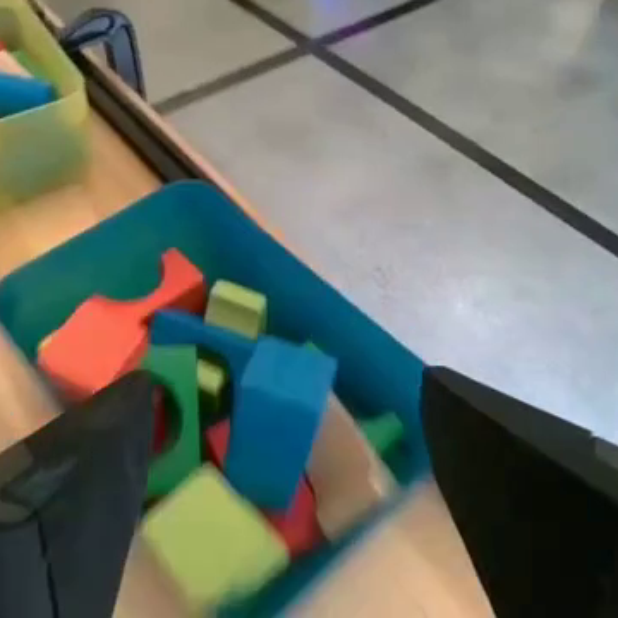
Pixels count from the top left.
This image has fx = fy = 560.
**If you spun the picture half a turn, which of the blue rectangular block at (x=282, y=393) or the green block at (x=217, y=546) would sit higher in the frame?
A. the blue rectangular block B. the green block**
B

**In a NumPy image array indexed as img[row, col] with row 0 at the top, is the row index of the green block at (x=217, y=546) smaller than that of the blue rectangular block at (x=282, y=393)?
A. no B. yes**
A

